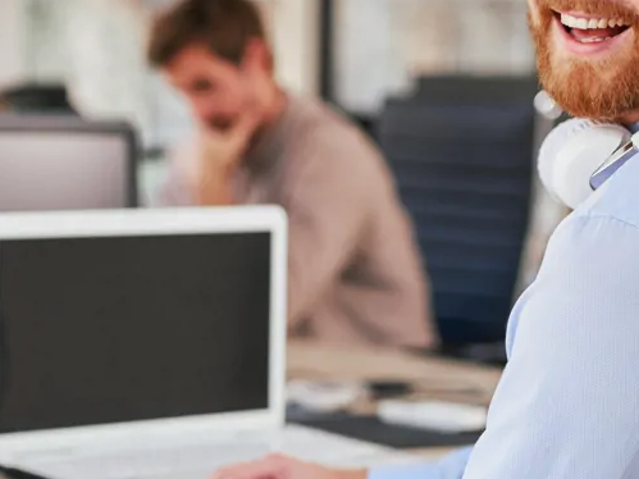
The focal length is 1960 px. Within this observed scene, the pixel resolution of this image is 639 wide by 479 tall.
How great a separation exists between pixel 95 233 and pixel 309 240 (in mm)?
1635

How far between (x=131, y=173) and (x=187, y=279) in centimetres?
40

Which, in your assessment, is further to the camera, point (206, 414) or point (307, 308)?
point (307, 308)

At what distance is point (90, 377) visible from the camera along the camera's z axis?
2261 mm

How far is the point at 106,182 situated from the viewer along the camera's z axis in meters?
2.69

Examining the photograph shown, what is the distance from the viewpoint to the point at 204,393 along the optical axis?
238 cm

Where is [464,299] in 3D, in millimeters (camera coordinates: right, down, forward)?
(312, 129, 4260)

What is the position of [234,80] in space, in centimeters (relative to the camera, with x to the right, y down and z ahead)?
(-17, -33, 404)

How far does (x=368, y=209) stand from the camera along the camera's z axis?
154 inches

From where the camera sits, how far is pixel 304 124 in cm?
400

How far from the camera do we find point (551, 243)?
58.8 inches

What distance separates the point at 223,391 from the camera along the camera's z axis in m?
2.40

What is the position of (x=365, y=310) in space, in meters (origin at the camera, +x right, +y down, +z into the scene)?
(0.09, 0.14, 3.91)

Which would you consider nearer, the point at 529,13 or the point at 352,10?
the point at 529,13

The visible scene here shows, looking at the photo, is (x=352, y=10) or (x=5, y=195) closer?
(x=5, y=195)

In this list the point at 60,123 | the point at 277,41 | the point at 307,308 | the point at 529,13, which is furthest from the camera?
the point at 277,41

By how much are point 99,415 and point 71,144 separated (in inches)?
20.4

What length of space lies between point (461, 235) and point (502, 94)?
53 cm

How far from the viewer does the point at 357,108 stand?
22.5 feet

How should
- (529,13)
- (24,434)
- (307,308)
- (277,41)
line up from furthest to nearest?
(277,41) → (307,308) → (24,434) → (529,13)

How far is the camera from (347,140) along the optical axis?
3970 millimetres

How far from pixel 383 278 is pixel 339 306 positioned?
0.35 feet

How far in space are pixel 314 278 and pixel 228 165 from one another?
37cm
